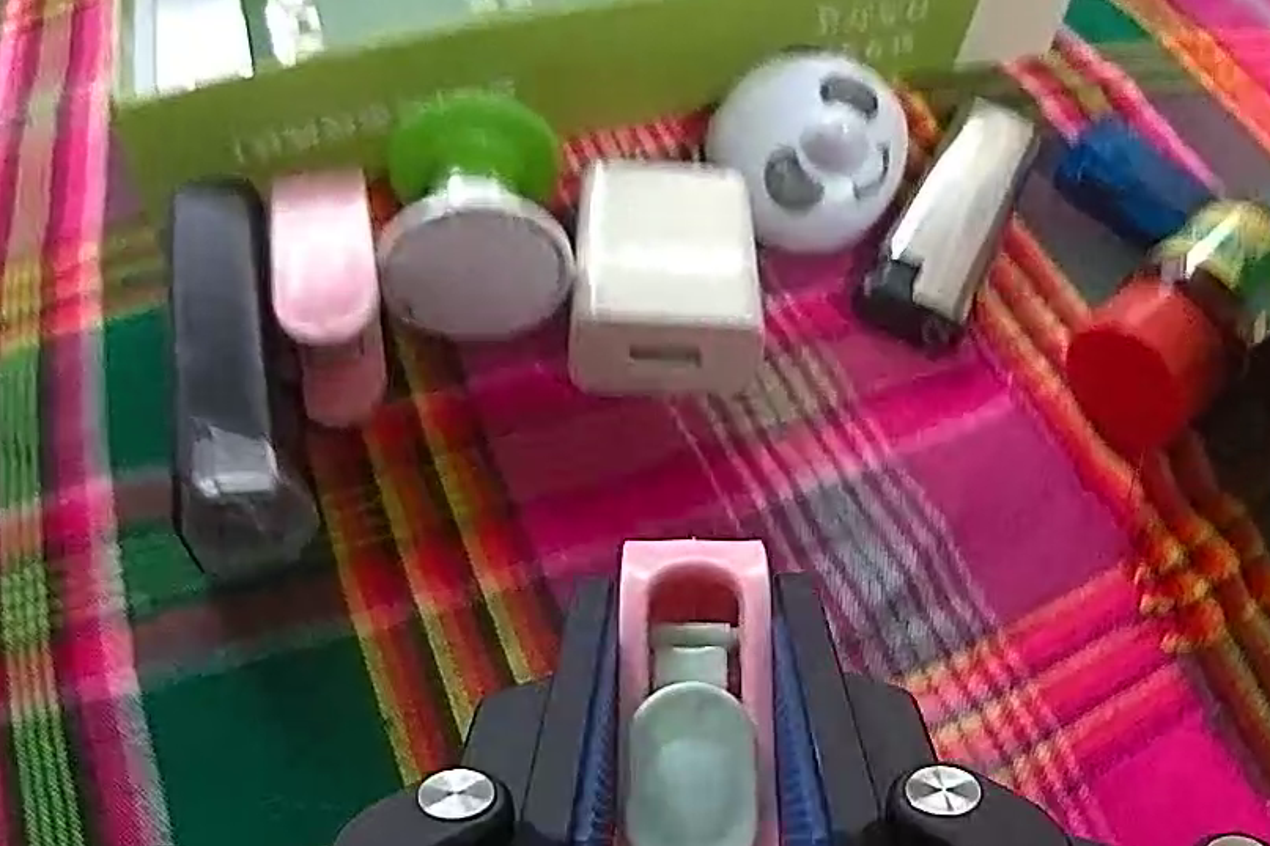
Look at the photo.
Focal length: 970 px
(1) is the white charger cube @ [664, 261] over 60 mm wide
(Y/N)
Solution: N
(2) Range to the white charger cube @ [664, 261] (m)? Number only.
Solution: 0.166
